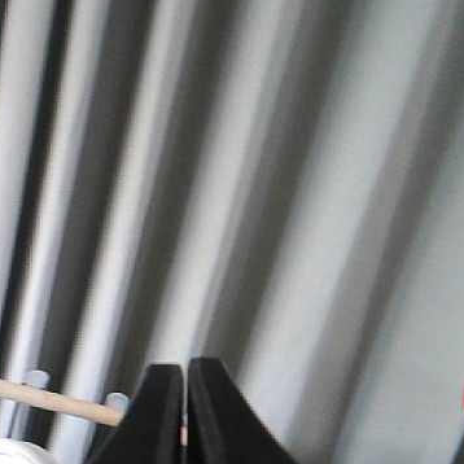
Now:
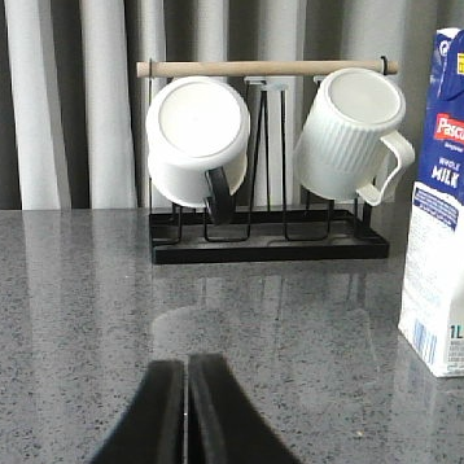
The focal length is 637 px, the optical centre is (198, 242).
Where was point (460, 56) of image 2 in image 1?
out of view
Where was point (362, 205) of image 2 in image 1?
out of view
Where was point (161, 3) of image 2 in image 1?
[54, 268]
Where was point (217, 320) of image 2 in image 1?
out of view
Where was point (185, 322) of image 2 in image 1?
out of view
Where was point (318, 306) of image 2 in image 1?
out of view
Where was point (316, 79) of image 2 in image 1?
hidden
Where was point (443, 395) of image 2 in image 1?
out of view
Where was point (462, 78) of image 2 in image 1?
out of view
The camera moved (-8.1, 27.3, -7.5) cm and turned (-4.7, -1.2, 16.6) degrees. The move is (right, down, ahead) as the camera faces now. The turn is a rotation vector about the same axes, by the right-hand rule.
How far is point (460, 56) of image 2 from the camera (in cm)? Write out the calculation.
Same point in image 1: out of view, so can't triangulate
Estimated depth ≈ 36.4 cm
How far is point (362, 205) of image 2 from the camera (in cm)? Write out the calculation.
Same point in image 1: out of view, so can't triangulate
Estimated depth ≈ 62.0 cm
